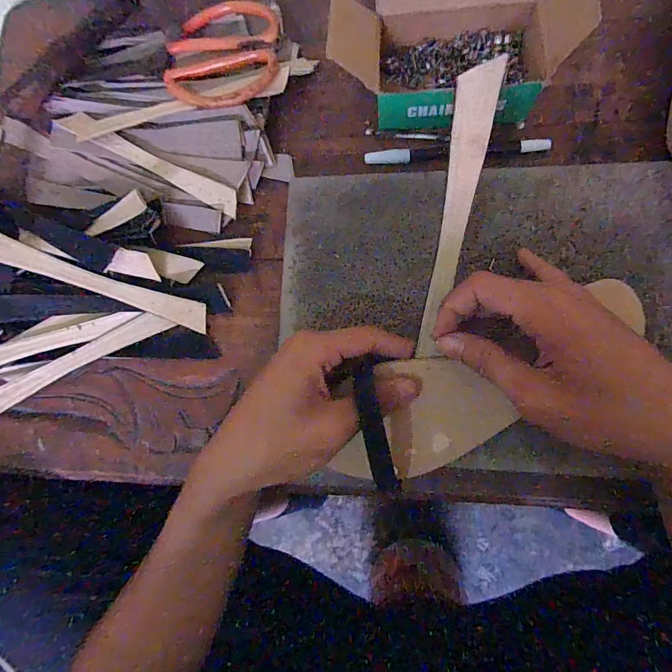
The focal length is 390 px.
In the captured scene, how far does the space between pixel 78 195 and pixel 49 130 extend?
6.2 cm

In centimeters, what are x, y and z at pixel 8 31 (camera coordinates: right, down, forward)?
(-32.7, -30.6, 37.3)

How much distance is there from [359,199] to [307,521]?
59.2cm

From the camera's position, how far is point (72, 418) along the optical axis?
0.338 m

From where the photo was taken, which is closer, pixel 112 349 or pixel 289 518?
pixel 112 349

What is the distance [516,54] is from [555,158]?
0.295 feet

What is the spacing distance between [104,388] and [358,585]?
1.817 feet

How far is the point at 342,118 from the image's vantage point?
0.321 meters

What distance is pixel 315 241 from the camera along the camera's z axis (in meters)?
0.298

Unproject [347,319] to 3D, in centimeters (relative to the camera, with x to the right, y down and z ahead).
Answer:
(0.9, -1.5, 29.1)

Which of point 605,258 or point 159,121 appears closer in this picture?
point 605,258

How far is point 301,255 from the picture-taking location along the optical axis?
29.9 centimetres

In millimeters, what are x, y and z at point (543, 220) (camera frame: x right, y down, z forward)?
(154, -87, 277)

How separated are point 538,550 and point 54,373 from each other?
69.5 cm

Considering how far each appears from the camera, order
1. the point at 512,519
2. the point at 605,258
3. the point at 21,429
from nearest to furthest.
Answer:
the point at 605,258 < the point at 21,429 < the point at 512,519

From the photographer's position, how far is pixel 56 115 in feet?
1.114

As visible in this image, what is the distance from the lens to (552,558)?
637 mm

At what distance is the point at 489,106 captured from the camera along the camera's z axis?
17.2 cm

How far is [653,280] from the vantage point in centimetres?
26.3

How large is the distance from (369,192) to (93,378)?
0.891 feet

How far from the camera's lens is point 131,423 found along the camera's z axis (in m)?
0.333

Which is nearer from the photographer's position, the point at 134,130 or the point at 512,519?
the point at 134,130

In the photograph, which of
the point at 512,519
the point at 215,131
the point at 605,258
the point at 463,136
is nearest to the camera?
the point at 463,136
